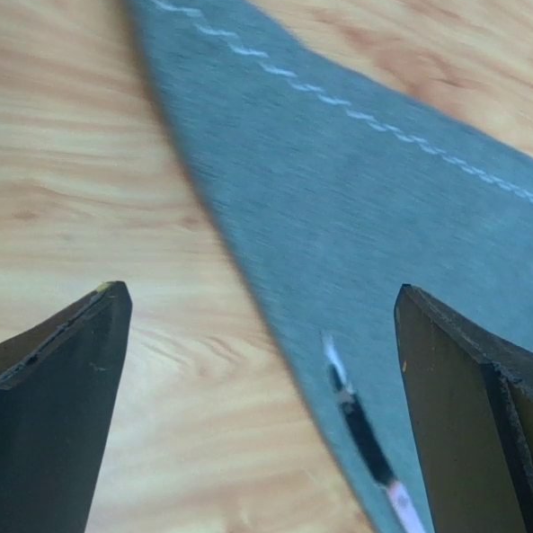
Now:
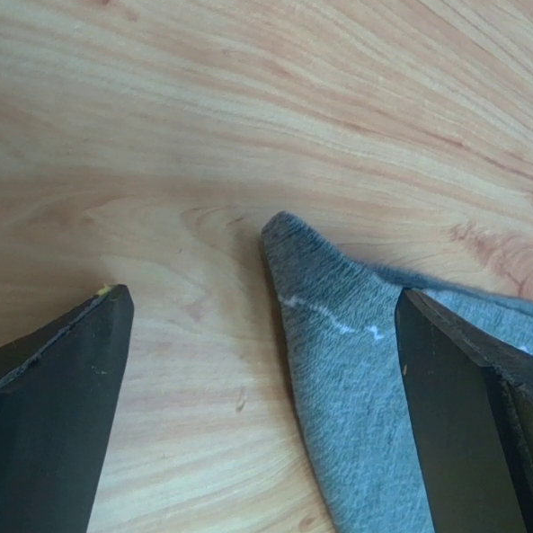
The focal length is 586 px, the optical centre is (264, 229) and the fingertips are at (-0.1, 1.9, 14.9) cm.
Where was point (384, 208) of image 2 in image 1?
out of view
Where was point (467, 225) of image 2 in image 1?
[335, 12]
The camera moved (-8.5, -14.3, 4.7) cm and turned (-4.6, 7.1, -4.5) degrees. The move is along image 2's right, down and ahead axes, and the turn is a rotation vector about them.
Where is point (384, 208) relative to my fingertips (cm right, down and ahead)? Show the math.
In image 1: out of view, so can't triangulate
Estimated depth ≈ 22.5 cm
Right of the camera = (x - centre x) × depth / focal length = (384 - 264) × 22.5 / 586 = 4.6 cm
Down from the camera = (y - centre y) × depth / focal length = (208 - 229) × 22.5 / 586 = -0.8 cm
From the fingertips = (right, down, depth) - fingertips = (4.6, -0.8, 22.5) - (-0.1, 1.9, 14.9) = (4.7, -2.7, 7.6) cm
Would closing now pinch that exact spot? no
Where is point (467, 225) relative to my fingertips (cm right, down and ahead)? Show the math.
In image 1: (335, 12)
Lens distortion: small
Corrected for the turn = (335, 12) rotated by (4.6, -7.1, 4.5) degrees = (282, -37)
Shift in y = -37 - 225 = -262 px
Pixels from centre = -37 - 229 = -266 px
Depth = (focal length × move down - pixels from centre × move ahead) / shift = (586 × (-14.3) - (-266) × 4.7) / (-262) = (-8379.8 - (-1250.2)) / (-262) = -7129.6 / (-262) = 27.2 cm
Right of the camera = (x - centre x) × depth / focal length = (467 - 264) × 27.2 / 586 = 9.4 cm
Down from the camera = (y - centre y) × depth / focal length = (225 - 229) × 27.2 / 586 = -0.2 cm
From the fingertips = (right, down, depth) - fingertips = (9.4, -0.2, 27.2) - (-0.1, 1.9, 14.9) = (9.5, -2.1, 12.3) cm
Would closing now pinch that exact spot? no
